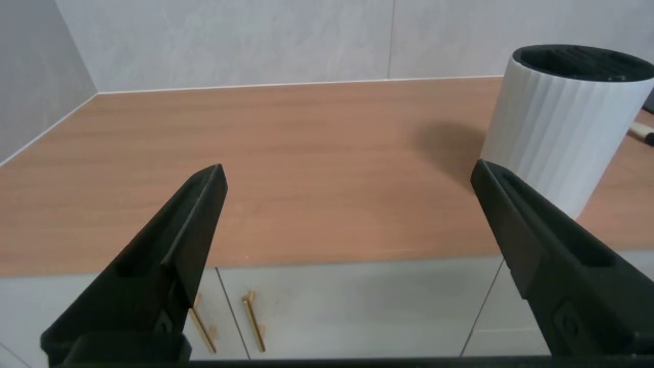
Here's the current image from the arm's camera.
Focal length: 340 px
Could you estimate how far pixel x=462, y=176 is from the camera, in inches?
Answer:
around 21.8 inches
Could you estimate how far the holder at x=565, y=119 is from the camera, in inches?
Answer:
around 14.6 inches
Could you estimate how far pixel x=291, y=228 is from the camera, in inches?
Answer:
around 18.3 inches
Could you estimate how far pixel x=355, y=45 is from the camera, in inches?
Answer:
around 33.4 inches
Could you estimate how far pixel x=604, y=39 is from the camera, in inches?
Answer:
around 34.6 inches
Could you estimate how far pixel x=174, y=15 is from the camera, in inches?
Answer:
around 30.7 inches
